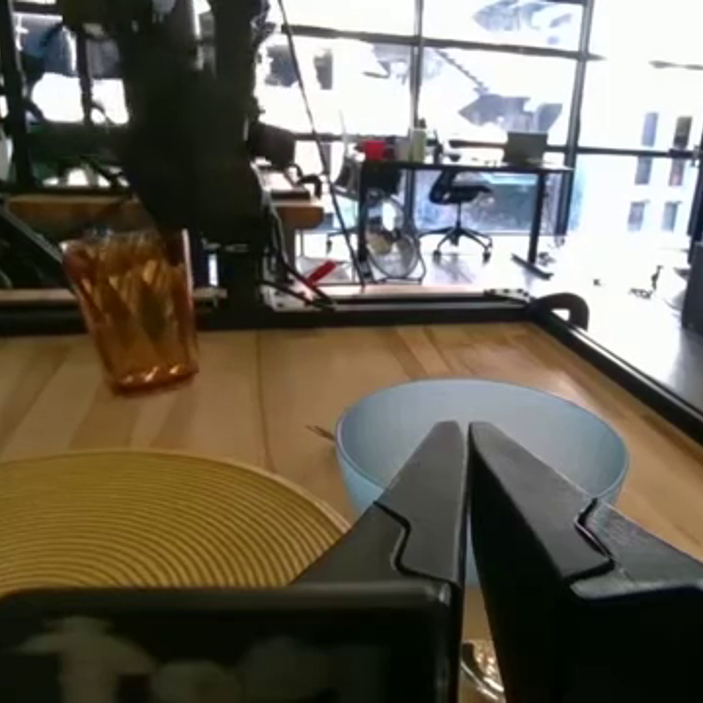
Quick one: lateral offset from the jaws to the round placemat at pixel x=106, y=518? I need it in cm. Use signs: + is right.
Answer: -20
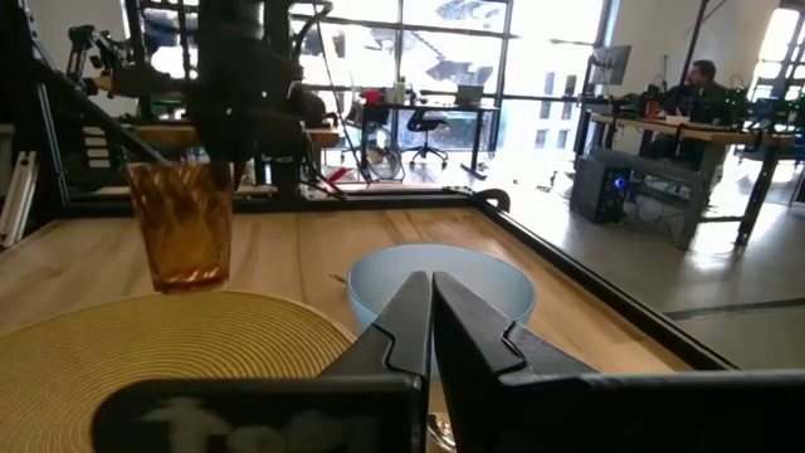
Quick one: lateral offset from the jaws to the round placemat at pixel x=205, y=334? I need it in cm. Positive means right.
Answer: -19
